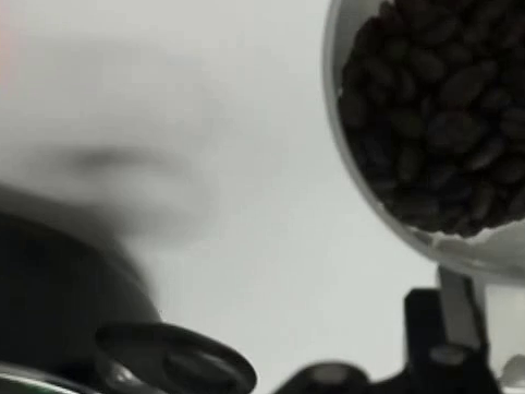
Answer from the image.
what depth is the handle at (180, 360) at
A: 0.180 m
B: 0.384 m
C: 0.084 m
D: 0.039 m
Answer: B
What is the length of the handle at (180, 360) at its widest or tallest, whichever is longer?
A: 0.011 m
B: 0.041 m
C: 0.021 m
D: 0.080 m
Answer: D
